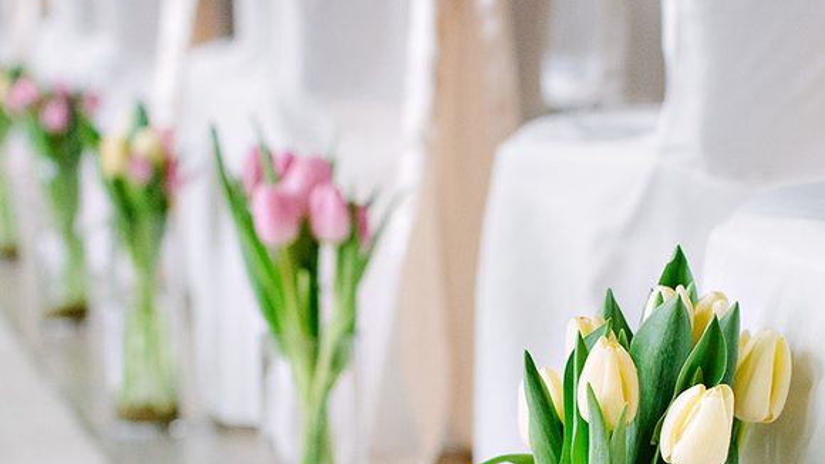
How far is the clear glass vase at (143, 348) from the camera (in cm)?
353.3
